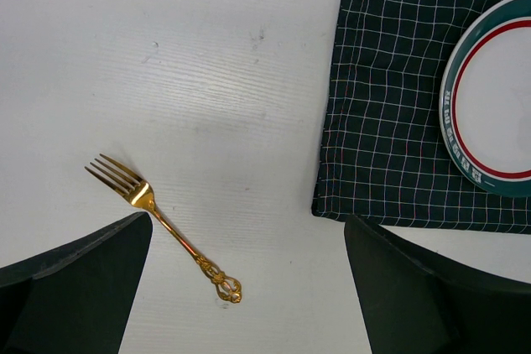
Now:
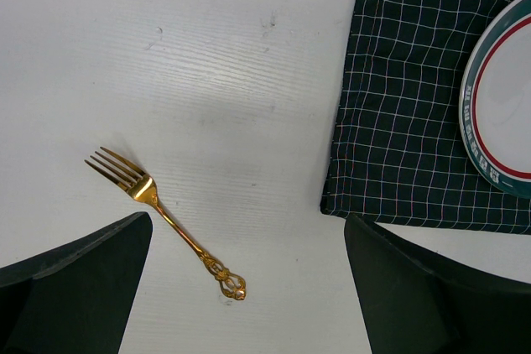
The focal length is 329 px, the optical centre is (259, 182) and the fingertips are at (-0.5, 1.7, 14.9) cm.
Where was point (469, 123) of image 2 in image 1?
[450, 126]
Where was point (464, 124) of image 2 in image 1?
[445, 127]
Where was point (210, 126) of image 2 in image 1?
[204, 133]
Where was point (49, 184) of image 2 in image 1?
[50, 190]
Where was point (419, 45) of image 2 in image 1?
[399, 54]
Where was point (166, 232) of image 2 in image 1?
[163, 236]
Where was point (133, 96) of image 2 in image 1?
[131, 106]
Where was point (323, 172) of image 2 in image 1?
[313, 176]
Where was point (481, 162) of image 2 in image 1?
[464, 163]
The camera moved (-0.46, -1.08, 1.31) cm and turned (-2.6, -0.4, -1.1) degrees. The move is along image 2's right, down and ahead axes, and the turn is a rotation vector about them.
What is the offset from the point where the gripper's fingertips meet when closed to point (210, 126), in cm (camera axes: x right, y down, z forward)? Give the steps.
In image 1: (204, 133)
Lens distortion: small
Corrected for the turn = (204, 133) rotated by (2.6, 0.4, 1.1) degrees = (207, 117)
Shift in y = 117 − 126 = -9 px, too small to triangulate
Estimated depth ≈ 29.8 cm
Right of the camera = (x − centre x) × depth / focal length = (210 − 259) × 29.8 / 329 = -4.4 cm
Down from the camera = (y − centre y) × depth / focal length = (126 − 182) × 29.8 / 329 = -5.1 cm
From the fingertips = (right, down, depth) − fingertips = (-4.4, -5.1, 29.8) − (-0.5, 1.7, 14.9) = (-3.9, -6.8, 14.9) cm
Between the fingers? no
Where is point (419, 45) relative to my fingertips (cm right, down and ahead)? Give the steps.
In image 1: (399, 54)
Lens distortion: small
Corrected for the turn = (399, 54) rotated by (2.6, 0.4, 1.1) degrees = (407, 39)
Shift in x = 407 − 419 = -12 px
Pixels from centre = 407 − 259 = 148 px
Depth = (focal length × move right − pixels from centre × move ahead) / shift = (329 × (-0.46) − 148 × 1.31) / (-12) = (-151.34 − 193.88) / (-12) = -345.22 / (-12) = 28.8 cm
Right of the camera = (x − centre x) × depth / focal length = (419 − 259) × 28.8 / 329 = 14.0 cm
Down from the camera = (y − centre y) × depth / focal length = (45 − 182) × 28.8 / 329 = -12.0 cm
From the fingertips = (right, down, depth) − fingertips = (14.0, -12.0, 28.8) − (-0.5, 1.7, 14.9) = (14.5, -13.7, 13.9) cm
Between the fingers? no
